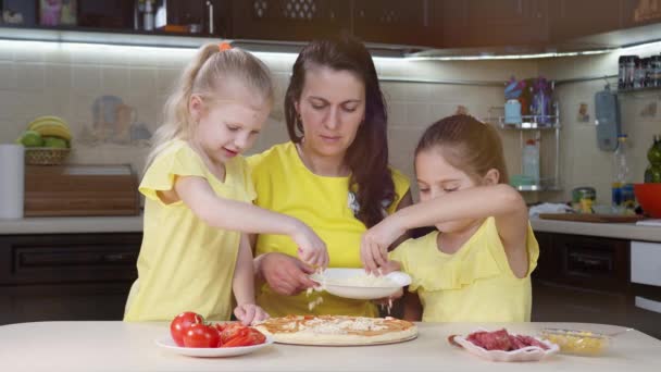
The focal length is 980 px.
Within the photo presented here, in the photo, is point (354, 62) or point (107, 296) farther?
point (107, 296)

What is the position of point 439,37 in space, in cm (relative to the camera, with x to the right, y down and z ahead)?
(48, -65, 430)

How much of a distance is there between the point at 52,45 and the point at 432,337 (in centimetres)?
281

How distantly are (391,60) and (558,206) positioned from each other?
107 centimetres

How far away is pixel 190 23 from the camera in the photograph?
4.02m

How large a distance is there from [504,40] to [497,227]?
90.9 inches

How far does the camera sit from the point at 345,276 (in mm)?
2148

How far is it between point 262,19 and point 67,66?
86 cm

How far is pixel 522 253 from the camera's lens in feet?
7.16

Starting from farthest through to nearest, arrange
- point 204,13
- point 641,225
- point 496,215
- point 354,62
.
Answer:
point 204,13 → point 641,225 → point 354,62 → point 496,215

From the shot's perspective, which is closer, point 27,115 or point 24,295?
point 24,295

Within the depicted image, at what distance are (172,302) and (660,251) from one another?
180 centimetres

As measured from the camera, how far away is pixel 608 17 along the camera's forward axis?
12.9 feet

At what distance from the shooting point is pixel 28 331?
1864 mm

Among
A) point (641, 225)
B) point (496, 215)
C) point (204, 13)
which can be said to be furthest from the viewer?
point (204, 13)

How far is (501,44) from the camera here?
432cm

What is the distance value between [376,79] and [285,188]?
1.18 ft

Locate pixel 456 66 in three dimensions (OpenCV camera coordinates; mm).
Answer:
(606, -574, 4707)

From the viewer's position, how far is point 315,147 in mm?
2445

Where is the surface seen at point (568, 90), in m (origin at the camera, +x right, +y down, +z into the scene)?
(1.12, -0.45, 4.60)

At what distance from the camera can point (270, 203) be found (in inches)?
97.0

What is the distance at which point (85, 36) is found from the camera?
157 inches

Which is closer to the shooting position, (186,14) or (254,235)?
(254,235)
